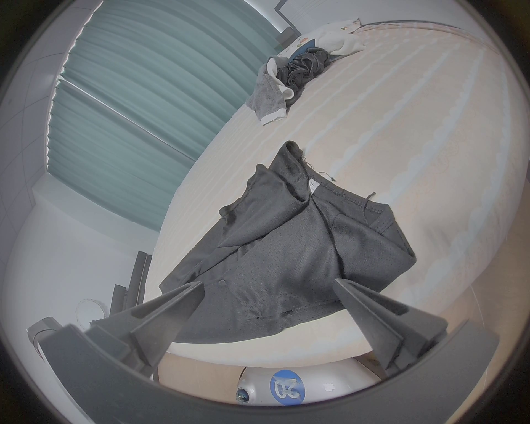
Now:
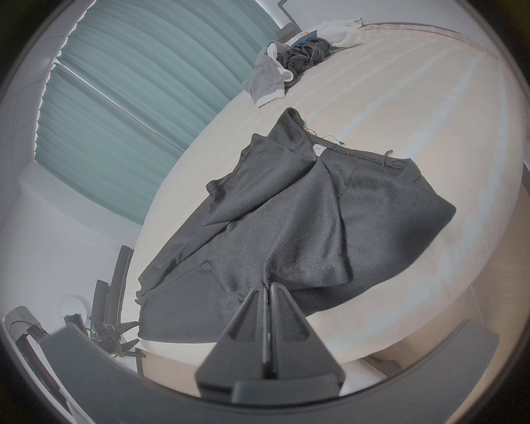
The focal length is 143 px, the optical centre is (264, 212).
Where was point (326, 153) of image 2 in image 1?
[319, 189]
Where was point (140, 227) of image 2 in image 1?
[156, 234]
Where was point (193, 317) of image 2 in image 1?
[214, 321]
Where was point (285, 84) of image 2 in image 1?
[286, 102]
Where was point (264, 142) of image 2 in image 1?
[267, 174]
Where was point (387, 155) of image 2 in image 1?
[369, 198]
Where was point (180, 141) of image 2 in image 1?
[190, 150]
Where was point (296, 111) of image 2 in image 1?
[294, 143]
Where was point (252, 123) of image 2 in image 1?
[258, 143]
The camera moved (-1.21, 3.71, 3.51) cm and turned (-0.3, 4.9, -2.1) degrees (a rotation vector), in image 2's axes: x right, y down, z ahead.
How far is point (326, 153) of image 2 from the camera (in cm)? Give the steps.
In image 1: (319, 189)
Lens distortion: too large to triangulate
Depth ≈ 13.8 cm
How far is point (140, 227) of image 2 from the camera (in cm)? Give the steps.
In image 1: (156, 234)
Lens distortion: too large to triangulate
Depth ≈ 200.5 cm
